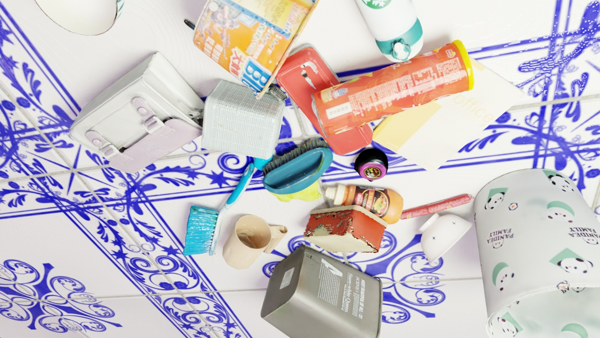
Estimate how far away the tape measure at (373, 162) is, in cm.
77.1
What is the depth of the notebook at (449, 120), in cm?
70.0
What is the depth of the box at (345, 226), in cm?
84.2
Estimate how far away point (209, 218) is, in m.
0.88
